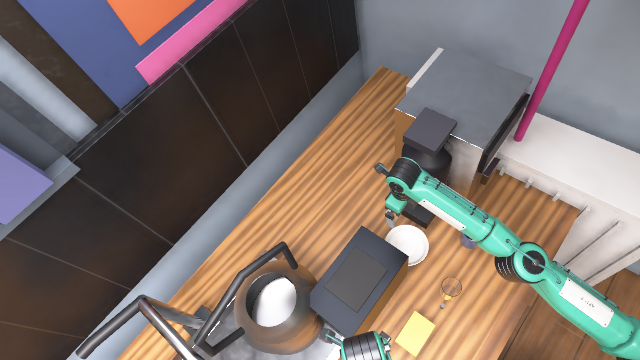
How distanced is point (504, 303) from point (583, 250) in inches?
22.59

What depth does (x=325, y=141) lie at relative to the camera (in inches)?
73.84

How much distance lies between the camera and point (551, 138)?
153.0cm

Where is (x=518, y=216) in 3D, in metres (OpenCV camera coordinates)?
(0.797, 0.147, 1.528)

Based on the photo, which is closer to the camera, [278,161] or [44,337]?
[44,337]

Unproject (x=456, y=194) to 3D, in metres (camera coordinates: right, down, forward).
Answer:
(0.339, 0.036, 0.946)

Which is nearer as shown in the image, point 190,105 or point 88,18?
point 88,18

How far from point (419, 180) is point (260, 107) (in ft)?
3.062

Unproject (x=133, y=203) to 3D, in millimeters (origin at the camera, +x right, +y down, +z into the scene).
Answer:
(-677, 85, 1383)

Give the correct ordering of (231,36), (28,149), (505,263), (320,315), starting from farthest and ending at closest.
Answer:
1. (231,36)
2. (320,315)
3. (28,149)
4. (505,263)

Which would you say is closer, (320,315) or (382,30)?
(320,315)

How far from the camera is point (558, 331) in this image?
2.087 metres

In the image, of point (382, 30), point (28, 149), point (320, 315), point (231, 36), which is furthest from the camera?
point (382, 30)

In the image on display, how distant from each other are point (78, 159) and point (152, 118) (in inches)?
10.01

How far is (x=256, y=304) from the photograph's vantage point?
4.982 feet

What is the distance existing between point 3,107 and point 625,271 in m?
2.908

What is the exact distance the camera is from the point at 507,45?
1592 millimetres

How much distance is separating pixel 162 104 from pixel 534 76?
4.898 feet

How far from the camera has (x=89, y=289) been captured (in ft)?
4.656

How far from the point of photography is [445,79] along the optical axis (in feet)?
4.470

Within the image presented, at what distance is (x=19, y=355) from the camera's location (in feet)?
4.326

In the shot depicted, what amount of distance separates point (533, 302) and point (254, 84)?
6.389 feet

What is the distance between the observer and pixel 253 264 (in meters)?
1.053
